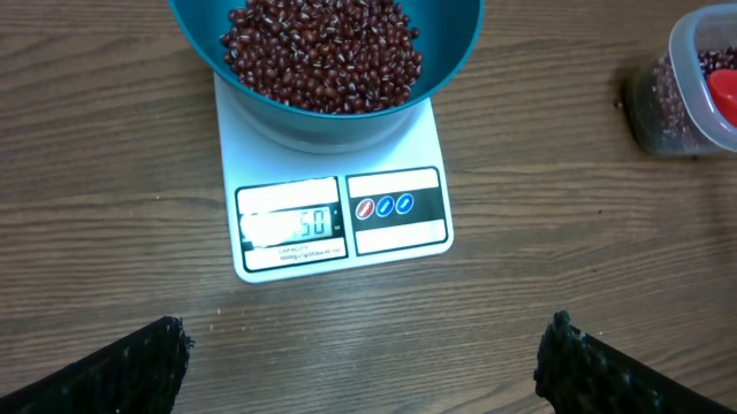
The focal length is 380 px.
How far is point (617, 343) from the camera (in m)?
0.295
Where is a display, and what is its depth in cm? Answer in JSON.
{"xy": [303, 224], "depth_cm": 25.0}
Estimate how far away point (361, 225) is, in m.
0.258
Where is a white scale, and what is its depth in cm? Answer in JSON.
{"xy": [334, 212], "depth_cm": 25.5}
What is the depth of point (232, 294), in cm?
24.9
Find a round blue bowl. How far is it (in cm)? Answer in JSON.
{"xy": [449, 21], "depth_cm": 23.2}
